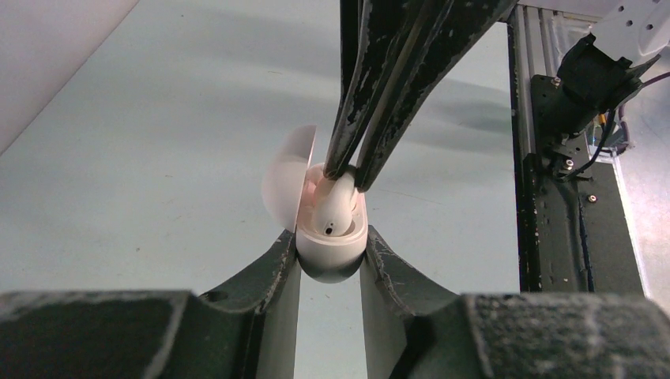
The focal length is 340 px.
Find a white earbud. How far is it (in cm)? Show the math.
Pixel: (336, 193)
Endpoints: (332, 236), (337, 179)
Apparent span = sqrt((337 - 332)^2 + (236 - 179)^2) = 57 px
Actual span ≈ 1.8 cm
Distance = focal length * actual span / apparent span = 340 * 1.8 / 57 = 10.7 cm
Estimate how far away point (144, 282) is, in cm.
38.6
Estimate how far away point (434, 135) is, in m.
0.510
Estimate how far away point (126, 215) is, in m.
0.428
